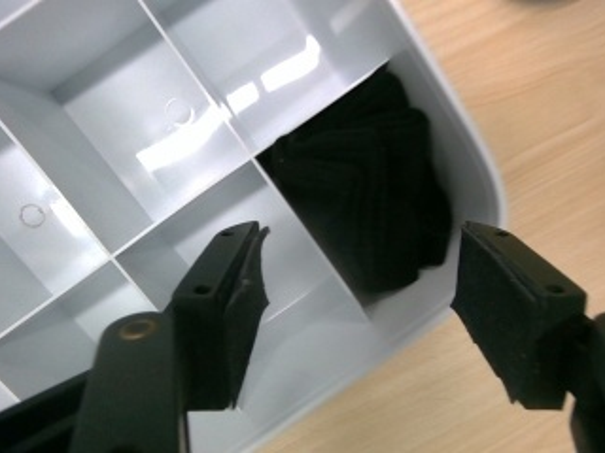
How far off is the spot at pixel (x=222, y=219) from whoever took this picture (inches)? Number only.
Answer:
8.0
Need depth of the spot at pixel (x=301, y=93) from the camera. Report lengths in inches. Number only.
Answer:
7.7
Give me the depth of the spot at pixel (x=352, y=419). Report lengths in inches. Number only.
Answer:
8.8
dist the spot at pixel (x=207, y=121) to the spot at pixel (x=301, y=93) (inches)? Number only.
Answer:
1.8
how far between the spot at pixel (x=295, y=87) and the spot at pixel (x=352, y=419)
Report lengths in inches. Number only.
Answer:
7.0
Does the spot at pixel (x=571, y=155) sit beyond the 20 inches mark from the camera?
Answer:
No.
